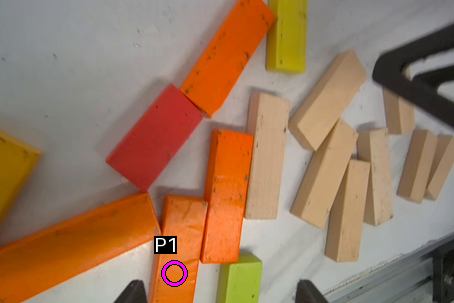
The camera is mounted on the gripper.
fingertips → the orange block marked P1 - 7.8cm
